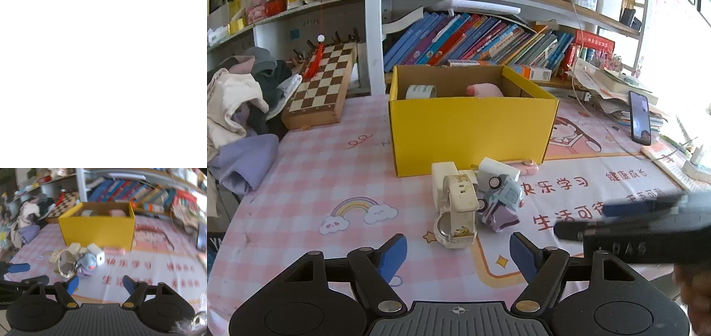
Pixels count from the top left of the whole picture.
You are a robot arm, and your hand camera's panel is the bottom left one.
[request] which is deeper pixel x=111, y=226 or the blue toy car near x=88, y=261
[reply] pixel x=111, y=226
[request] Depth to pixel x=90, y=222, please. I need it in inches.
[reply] 10.5
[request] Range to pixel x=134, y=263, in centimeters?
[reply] 27.5
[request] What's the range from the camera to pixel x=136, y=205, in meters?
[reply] 0.546
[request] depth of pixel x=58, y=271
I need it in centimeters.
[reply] 21.4
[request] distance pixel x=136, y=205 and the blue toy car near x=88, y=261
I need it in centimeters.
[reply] 54.0
